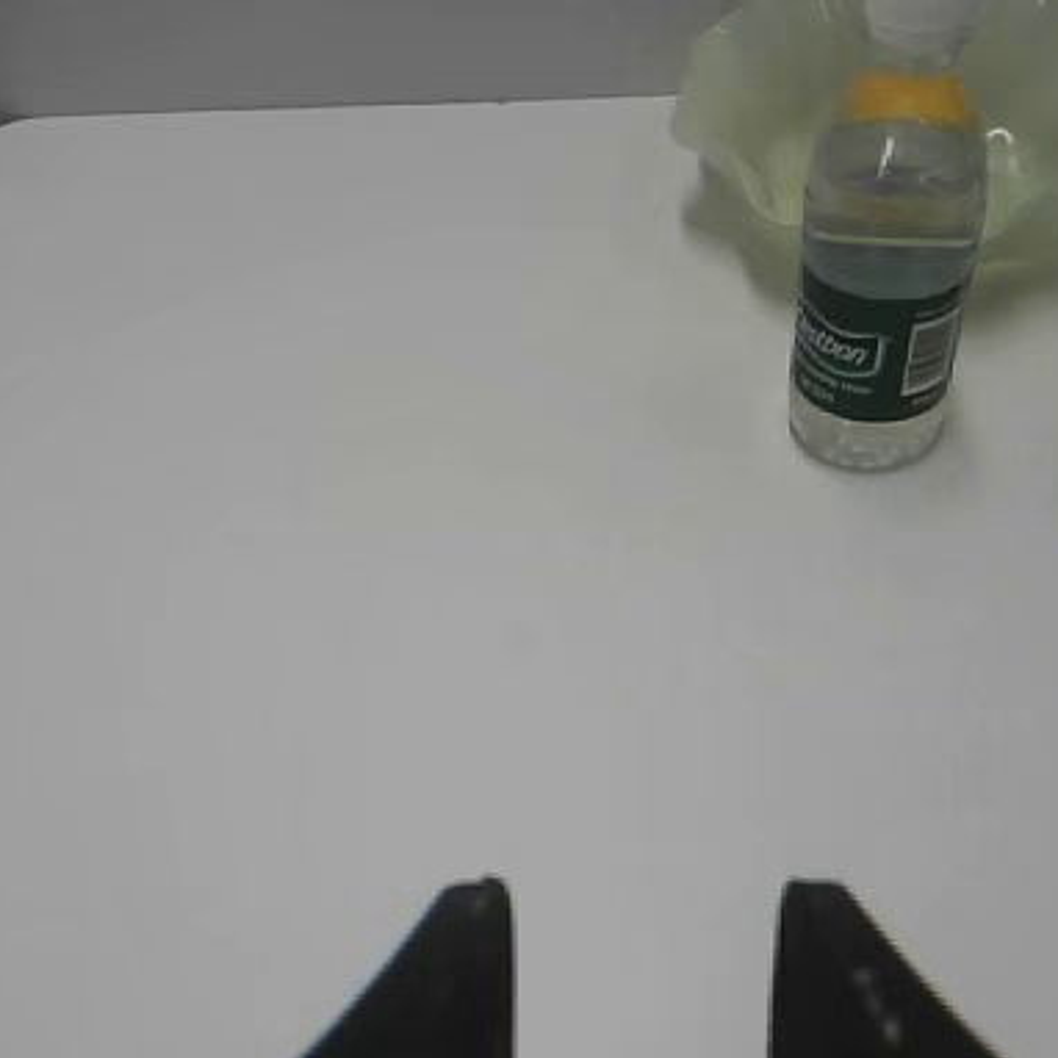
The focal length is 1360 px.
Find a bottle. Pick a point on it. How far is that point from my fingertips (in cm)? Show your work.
Where the fingertips would meet: at (635, 974), depth ≈ 12.0 cm
Bottle: at (895, 192), depth ≈ 42.3 cm
Ahead = object depth - fingertip depth = 42.3 - 12.0 = 30.3 cm
Right of the fingertips ≈ 8.6 cm
Down from the fingertips ≈ -16.3 cm
Distance = √(ahead² + right² + down²) = √(30.3² + 8.6² + (-16.3)²) = 35.5 cm
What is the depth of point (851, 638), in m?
0.448
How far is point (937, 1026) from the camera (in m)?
0.092
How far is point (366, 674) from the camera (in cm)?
44.2
